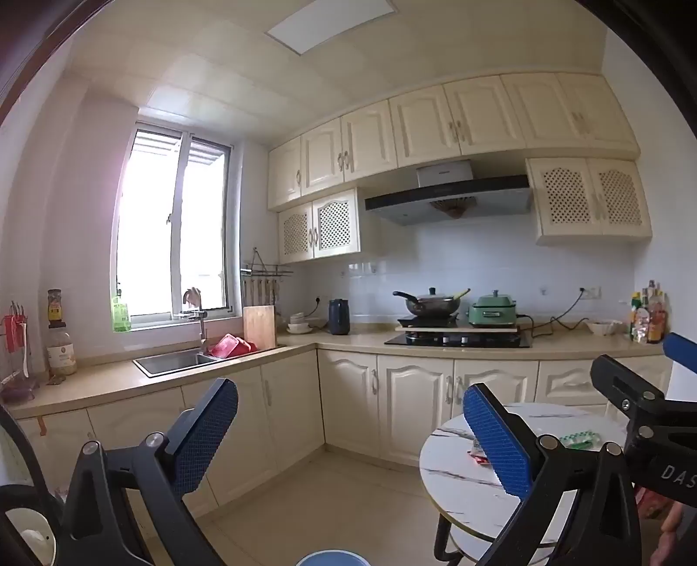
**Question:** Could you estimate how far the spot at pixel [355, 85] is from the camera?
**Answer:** 1.48 m.

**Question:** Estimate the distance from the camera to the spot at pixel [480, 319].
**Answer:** 1.34 m.

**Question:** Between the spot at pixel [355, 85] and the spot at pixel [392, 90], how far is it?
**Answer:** 0.26 m.

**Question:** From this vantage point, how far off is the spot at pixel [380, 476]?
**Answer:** 1.50 m.

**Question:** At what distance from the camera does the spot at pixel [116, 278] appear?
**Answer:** 1.31 m.

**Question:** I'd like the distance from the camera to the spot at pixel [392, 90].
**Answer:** 1.51 m.

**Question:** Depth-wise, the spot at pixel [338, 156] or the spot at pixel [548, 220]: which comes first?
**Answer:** The spot at pixel [548, 220].

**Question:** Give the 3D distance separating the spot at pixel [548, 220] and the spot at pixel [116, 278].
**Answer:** 2.57 m.

